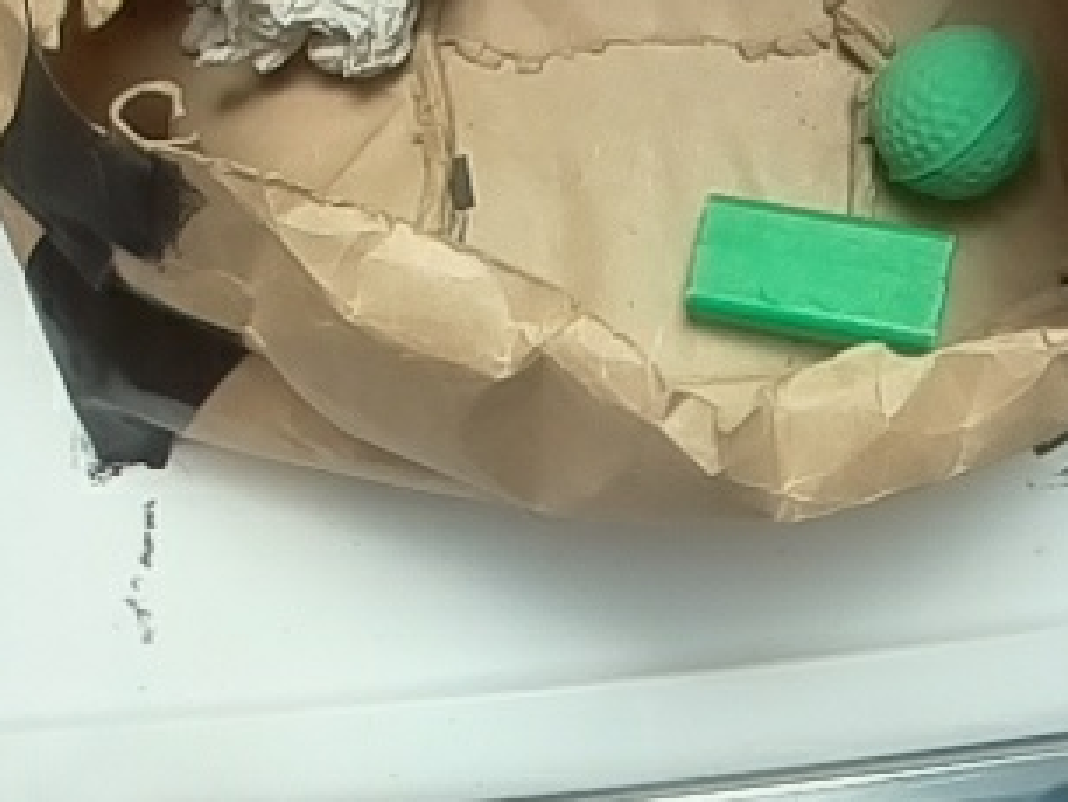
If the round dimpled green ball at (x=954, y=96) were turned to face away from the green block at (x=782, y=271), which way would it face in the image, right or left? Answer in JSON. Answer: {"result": "right"}
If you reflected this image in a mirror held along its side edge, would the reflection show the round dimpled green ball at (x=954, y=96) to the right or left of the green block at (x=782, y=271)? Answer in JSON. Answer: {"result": "left"}
